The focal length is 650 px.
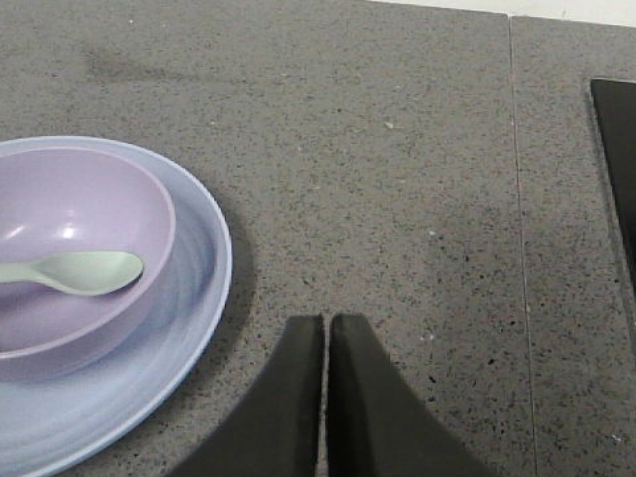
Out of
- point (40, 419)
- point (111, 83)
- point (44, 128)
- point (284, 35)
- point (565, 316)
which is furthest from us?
point (284, 35)

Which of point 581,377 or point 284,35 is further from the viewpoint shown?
point 284,35

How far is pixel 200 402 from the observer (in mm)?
319

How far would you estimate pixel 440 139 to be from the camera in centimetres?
46.4

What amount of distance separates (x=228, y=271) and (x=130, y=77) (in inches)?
9.84

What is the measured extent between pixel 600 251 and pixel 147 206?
265mm

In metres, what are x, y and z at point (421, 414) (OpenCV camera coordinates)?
(0.013, 0.023, 0.085)

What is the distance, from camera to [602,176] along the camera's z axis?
1.443ft

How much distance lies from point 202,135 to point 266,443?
15.94 inches

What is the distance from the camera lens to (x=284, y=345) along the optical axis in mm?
104

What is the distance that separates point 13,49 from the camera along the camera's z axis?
21.36 inches

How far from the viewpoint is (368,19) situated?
584 mm

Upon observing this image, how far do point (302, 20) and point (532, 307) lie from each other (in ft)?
1.14

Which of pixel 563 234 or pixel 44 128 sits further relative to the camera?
pixel 44 128

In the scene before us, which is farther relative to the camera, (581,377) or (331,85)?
(331,85)

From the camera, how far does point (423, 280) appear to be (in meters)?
0.37

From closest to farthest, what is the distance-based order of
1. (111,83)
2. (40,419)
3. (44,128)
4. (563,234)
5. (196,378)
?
(40,419)
(196,378)
(563,234)
(44,128)
(111,83)

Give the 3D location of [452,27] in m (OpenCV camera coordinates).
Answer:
(0.121, -0.190, 0.575)

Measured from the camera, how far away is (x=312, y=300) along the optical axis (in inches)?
14.27

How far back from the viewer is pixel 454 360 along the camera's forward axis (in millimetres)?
338

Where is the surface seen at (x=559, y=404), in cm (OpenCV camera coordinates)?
(11.7, 8.1, 32.2)

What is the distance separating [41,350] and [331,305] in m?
0.15

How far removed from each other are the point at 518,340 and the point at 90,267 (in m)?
0.23
